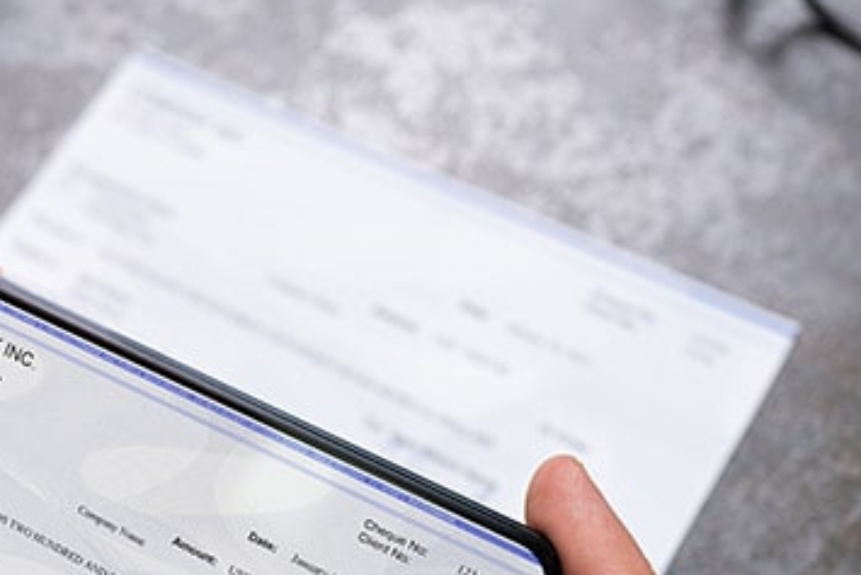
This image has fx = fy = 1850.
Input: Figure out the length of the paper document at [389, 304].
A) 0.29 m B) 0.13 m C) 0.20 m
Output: C)
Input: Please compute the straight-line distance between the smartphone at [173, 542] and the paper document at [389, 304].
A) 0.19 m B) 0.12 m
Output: B)
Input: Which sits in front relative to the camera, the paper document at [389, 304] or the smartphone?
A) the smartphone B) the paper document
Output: A)
